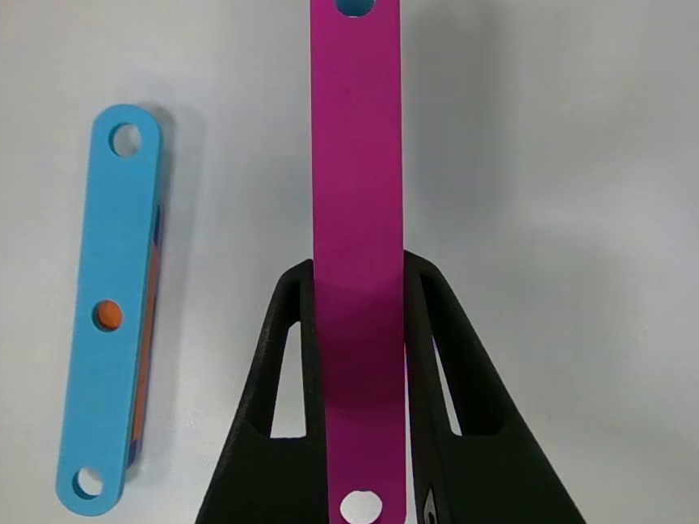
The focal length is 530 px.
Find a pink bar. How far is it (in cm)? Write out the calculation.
Pixel: (356, 43)
Edge pixels: (314, 265), (403, 263)
Size in the image = √((403 - 314)² + (265 - 263)²) = 89 px
True size ≈ 2.0 cm
Depth = focal length × true size / size in the image = 530 × 2.0 / 89 = 11.9 cm
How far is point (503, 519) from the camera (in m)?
0.07
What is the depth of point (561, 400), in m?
0.15
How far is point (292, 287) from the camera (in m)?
0.12
